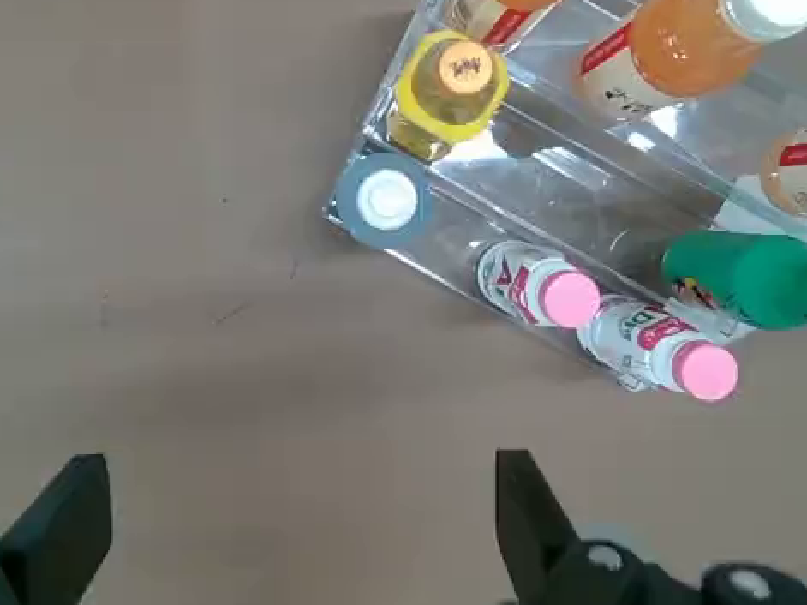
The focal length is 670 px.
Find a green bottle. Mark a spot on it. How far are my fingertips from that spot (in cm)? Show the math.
Where the fingertips would meet: at (308, 456), depth ~ 15.6 cm
Green bottle: at (775, 281), depth ~ 42.0 cm
Forward = object depth - fingertip depth = 42.0 - 15.6 = 26.4 cm
Right of the fingertips ~ 28.3 cm
Down from the fingertips ~ -1.8 cm
Straight-line distance = sqrt(forward**2 + right**2 + down**2) = sqrt(26.4**2 + 28.3**2 + (-1.8)**2) = 38.7 cm
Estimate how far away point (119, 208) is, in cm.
66.1
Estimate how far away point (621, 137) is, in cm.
46.8
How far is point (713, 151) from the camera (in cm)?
46.1
